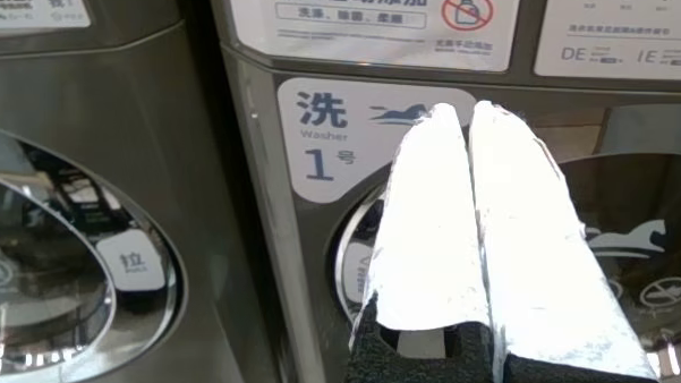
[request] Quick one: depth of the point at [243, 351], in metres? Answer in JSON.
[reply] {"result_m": 0.998}
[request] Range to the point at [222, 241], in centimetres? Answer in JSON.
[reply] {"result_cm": 80.6}
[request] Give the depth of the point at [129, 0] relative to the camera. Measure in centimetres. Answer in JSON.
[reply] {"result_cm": 53.9}
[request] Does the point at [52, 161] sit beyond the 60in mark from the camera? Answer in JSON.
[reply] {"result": false}
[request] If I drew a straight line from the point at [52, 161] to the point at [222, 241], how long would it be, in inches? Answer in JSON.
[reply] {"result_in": 7.9}
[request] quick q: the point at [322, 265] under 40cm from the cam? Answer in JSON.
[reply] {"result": false}
